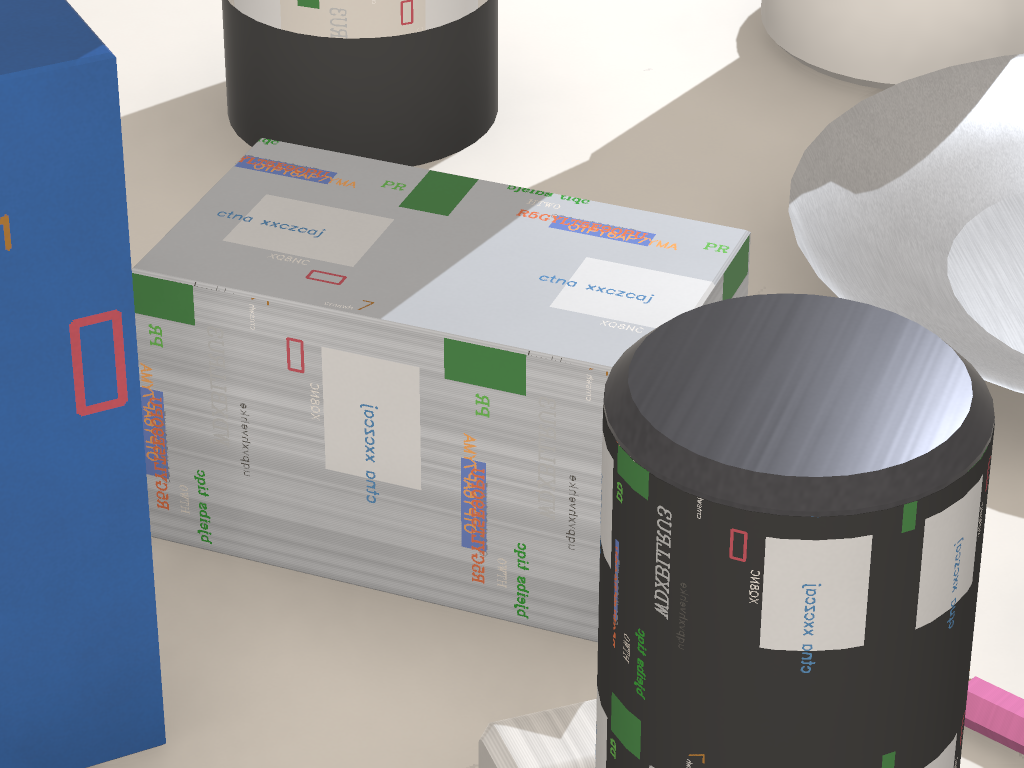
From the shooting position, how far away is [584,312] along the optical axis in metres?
0.64

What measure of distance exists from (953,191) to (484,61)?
133 millimetres

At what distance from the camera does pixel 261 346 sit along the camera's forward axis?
656 mm

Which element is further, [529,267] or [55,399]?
[529,267]

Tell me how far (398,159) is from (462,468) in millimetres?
206

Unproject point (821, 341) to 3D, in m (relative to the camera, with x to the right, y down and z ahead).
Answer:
(0.053, -0.007, 0.535)

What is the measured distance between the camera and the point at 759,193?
2.732 feet

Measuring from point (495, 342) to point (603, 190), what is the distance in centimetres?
20.6

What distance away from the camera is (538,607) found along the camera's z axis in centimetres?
66.4

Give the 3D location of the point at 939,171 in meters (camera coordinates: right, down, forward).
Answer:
(0.113, -0.056, 0.822)

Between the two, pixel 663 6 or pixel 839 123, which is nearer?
pixel 839 123

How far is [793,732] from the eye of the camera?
523 mm

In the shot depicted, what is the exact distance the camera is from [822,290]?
0.79 metres

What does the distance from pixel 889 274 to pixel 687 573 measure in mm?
275

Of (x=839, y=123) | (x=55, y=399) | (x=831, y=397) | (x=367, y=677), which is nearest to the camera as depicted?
(x=831, y=397)

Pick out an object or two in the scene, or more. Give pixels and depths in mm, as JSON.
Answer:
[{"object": "box", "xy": [403, 374], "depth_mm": 646}]

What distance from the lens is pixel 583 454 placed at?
63.9 centimetres

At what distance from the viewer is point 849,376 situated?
0.53 meters
